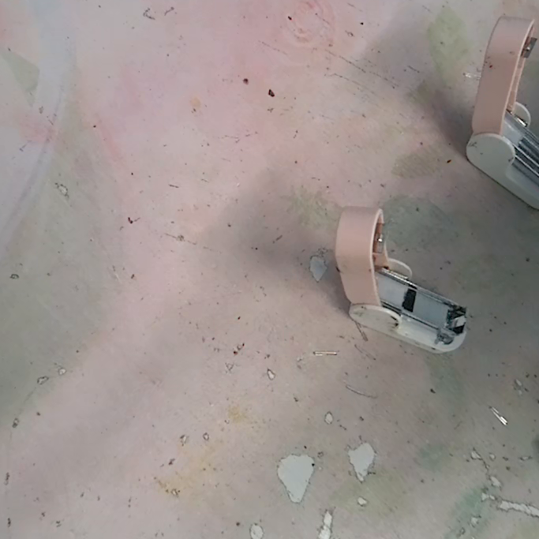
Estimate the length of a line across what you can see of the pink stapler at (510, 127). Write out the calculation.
True span: about 9.4 cm
Edges: (489, 44), (530, 205)
Apparent span = sqrt((530 - 489)^2 + (205 - 44)^2) = 166 px
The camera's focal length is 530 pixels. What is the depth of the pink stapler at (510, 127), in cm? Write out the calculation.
Distance = focal length * true span / apparent span = 530 * 9.4 / 166 = 30.0 cm
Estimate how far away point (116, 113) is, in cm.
27.8
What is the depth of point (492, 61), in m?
0.268
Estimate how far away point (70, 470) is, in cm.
23.9
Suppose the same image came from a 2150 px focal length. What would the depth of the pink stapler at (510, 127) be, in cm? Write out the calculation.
Distance = focal length * true span / apparent span = 2150 * 9.4 / 166 = 121.7 cm
